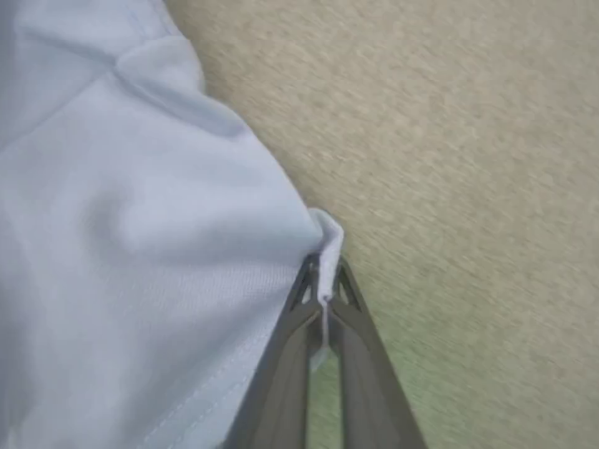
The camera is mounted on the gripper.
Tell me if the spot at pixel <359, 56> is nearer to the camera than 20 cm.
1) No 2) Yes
2
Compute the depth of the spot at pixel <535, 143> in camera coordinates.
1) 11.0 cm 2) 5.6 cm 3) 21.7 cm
1
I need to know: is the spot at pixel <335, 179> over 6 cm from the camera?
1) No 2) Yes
2
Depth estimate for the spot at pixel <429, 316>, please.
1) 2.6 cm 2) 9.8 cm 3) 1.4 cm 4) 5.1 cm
2
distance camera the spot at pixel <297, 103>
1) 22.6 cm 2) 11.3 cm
2
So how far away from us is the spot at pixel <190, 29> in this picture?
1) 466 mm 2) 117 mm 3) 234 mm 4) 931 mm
2
